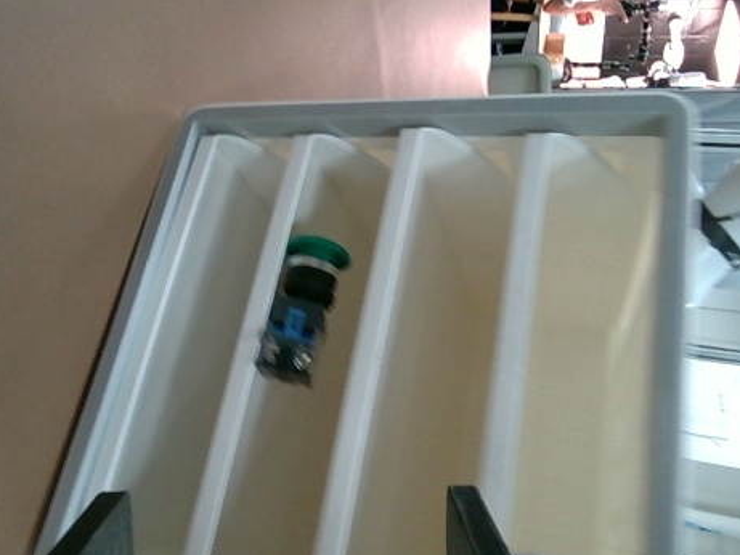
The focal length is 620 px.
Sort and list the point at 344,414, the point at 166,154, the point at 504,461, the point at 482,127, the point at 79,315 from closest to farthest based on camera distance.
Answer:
the point at 504,461
the point at 344,414
the point at 79,315
the point at 482,127
the point at 166,154

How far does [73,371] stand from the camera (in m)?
0.316

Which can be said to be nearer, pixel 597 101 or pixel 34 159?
pixel 34 159

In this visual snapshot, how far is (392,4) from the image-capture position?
75.6 centimetres

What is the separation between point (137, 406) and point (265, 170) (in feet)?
0.509

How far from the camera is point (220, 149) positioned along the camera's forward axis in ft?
1.233

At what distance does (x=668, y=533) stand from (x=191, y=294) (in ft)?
0.851

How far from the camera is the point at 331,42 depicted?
1.947 feet

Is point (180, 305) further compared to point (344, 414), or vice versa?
point (180, 305)

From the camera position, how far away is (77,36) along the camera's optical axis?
0.298 meters

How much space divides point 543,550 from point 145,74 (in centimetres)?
31.8

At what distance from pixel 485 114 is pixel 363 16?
0.388 meters

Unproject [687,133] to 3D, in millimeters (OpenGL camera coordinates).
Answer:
(154, 70, -311)

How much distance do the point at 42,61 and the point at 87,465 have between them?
20.0 centimetres

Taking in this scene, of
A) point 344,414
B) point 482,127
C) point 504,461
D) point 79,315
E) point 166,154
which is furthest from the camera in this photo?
point 166,154

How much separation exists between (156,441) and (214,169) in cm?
16.3

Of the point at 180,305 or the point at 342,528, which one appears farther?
the point at 180,305

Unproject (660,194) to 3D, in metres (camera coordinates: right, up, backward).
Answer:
(0.142, 0.041, -0.312)

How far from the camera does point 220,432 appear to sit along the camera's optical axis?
0.303 m

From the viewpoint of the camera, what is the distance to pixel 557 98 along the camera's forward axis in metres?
0.328

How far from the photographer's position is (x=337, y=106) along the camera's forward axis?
0.360 metres

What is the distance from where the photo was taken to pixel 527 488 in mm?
270

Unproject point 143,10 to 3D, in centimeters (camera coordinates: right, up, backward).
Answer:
(-12.8, 15.1, -34.2)
